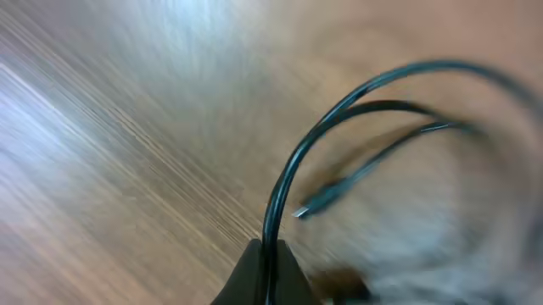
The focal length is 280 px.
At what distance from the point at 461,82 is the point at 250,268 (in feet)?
0.406

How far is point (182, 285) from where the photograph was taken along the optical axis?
147 mm

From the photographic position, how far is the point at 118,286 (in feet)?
0.490

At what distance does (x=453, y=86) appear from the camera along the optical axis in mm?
125

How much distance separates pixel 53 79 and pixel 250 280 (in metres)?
0.143

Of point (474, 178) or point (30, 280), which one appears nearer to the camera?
point (474, 178)

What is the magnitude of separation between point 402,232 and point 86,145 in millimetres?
166

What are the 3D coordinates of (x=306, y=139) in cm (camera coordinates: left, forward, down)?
(-1.8, 13.2, -0.6)

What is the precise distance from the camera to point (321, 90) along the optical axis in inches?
5.08

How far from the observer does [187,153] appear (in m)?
0.137

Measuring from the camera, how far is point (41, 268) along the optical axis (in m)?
0.151

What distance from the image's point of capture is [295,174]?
0.135 metres

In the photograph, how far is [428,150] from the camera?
130 millimetres

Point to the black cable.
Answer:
(293, 160)

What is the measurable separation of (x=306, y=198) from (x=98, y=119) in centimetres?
11.2

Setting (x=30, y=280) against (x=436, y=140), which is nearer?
(x=436, y=140)

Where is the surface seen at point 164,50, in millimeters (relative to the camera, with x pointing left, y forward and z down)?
(50, 131, -49)

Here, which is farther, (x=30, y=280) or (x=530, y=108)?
(x=30, y=280)
